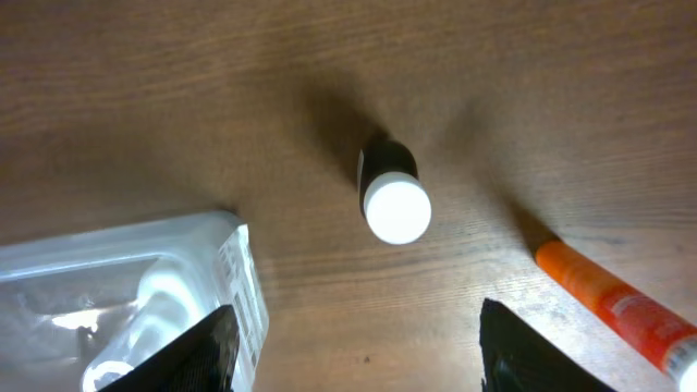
Along the tool axis, the white cap at (395, 199) sits beyond the tool tip by 8 cm.
Relative to the gripper, the white cap at (395, 199) is on the right.
